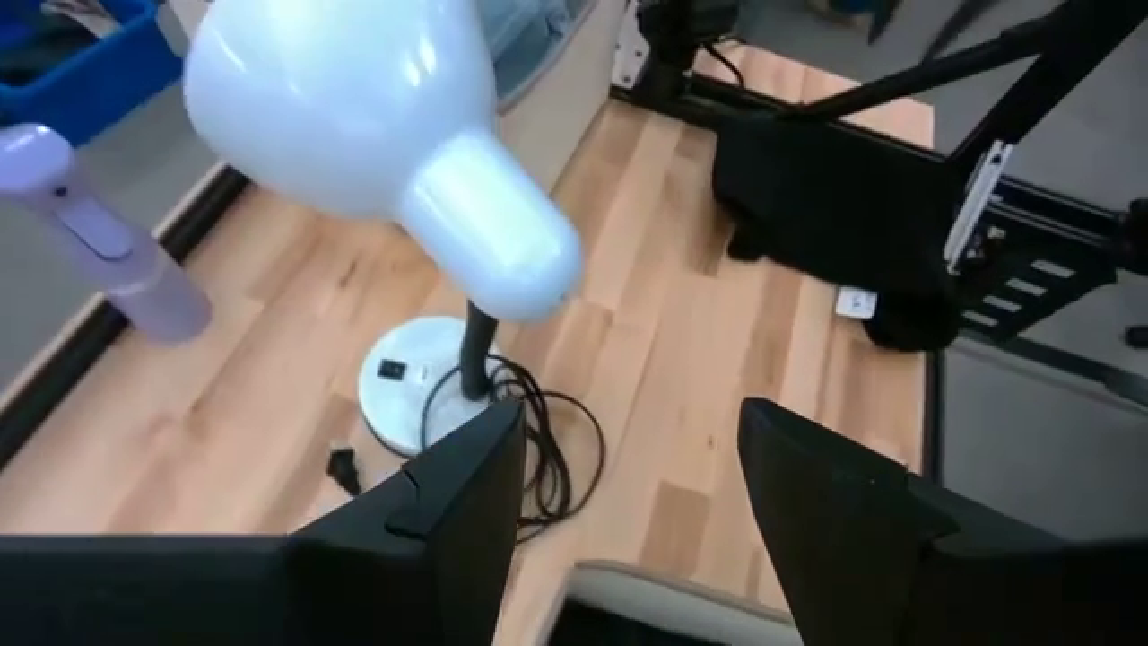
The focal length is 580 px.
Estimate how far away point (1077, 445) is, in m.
1.545
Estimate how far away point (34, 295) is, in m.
1.459
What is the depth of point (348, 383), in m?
0.521
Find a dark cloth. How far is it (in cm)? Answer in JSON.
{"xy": [838, 203], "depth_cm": 66.6}
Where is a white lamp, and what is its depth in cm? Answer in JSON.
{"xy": [341, 97], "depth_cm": 20.8}
